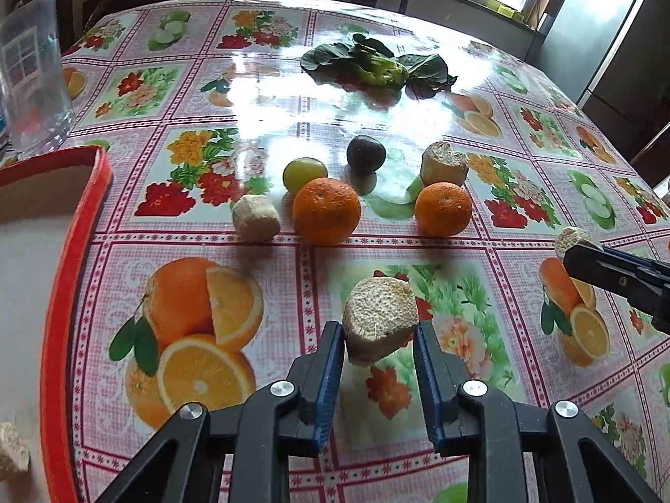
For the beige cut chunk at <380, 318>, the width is 1.1 in.
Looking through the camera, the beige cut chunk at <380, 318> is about 4.2 in away.
